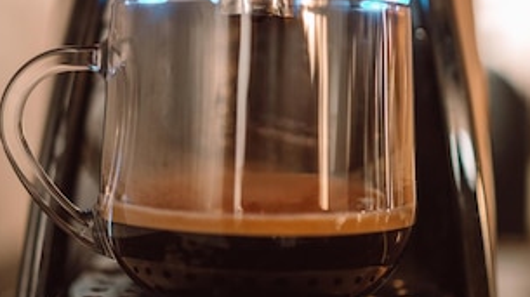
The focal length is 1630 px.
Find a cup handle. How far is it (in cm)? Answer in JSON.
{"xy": [25, 150], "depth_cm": 41.7}
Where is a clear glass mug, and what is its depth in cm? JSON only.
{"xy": [240, 148], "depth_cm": 38.9}
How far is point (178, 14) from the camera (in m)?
0.396
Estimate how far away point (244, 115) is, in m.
0.389
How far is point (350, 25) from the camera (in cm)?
39.8
